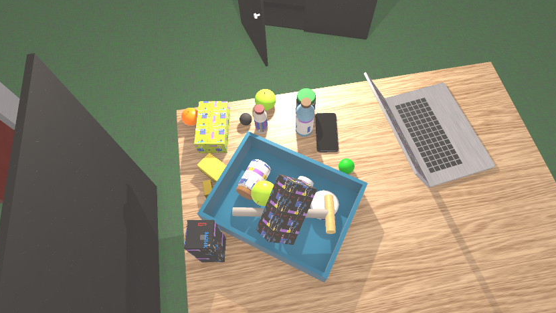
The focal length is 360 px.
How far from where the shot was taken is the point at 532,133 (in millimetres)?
1909

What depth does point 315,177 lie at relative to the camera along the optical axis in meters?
1.137

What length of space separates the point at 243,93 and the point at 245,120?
90.5 centimetres

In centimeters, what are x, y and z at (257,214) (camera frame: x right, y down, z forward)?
(-5.6, 16.2, 100.7)

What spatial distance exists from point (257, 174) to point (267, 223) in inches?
7.11

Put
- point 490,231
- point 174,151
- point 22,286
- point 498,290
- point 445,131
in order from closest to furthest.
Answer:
point 22,286 → point 498,290 → point 490,231 → point 445,131 → point 174,151

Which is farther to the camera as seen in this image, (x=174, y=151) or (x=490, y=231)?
(x=174, y=151)

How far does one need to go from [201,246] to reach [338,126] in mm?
616

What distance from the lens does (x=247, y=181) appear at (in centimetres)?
106.4

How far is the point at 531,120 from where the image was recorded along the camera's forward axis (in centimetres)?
194.2

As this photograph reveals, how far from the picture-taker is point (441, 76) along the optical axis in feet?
4.264

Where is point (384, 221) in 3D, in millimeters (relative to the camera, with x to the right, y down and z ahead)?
(318, 195, 1073)

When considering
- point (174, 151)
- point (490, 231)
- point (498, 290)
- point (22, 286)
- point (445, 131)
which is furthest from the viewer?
point (174, 151)

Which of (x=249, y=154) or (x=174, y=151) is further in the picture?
(x=174, y=151)

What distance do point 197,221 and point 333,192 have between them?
0.436 metres

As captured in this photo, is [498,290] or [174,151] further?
[174,151]

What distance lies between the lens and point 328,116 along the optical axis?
1228 mm

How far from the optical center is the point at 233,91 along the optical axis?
2.075 meters

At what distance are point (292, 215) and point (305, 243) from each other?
0.147 m

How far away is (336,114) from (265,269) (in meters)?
0.567

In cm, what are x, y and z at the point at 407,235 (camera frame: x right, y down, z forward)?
(38.2, 23.1, 105.4)

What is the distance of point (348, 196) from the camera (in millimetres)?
1106

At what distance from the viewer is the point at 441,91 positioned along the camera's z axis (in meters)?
1.256
